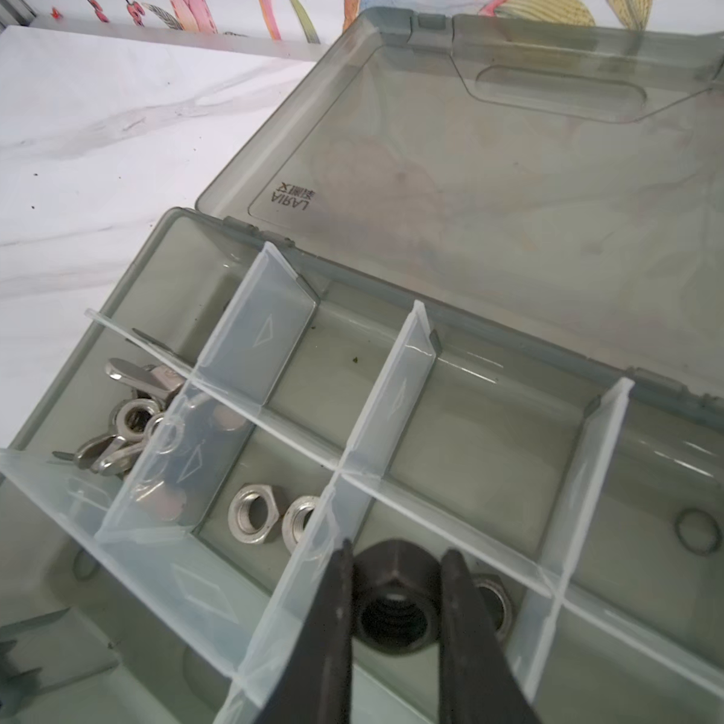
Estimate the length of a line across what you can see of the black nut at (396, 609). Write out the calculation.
Actual size ≈ 2.2 cm
Edge pixels: (396, 539), (396, 654)
Apparent size = 654 - 539 = 115 px
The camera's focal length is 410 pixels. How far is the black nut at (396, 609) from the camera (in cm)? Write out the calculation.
Depth = focal length × actual size / apparent size = 410 × 2.2 / 115 = 7.8 cm
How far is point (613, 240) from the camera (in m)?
0.199
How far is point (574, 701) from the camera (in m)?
0.145
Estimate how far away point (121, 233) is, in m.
0.285
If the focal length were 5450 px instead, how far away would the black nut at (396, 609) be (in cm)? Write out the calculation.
Depth = focal length × actual size / apparent size = 5450 × 2.2 / 115 = 104.3 cm
